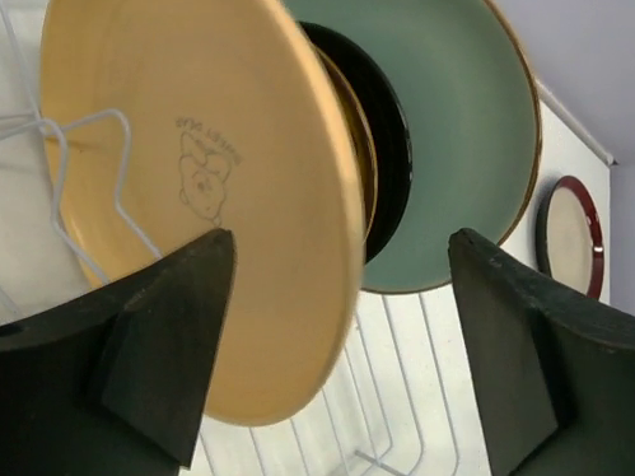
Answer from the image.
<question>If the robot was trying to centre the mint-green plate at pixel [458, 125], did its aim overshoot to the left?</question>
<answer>Yes</answer>
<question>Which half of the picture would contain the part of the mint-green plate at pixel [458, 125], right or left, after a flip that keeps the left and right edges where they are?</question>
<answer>Right</answer>
